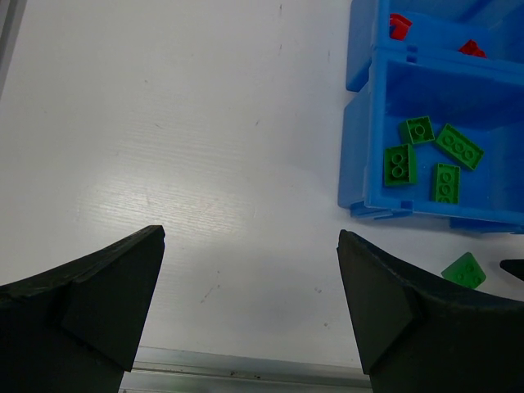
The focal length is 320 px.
Prompt: Sweeping right in the camera image, does the gripper travel toward or away from the green brick seen at (455, 145)?
Response: Toward.

Prompt: Turning the photo 90 degrees so its left edge becomes the bottom, would the green lego seen at (446, 175) be above or below the gripper?
Response: Above.

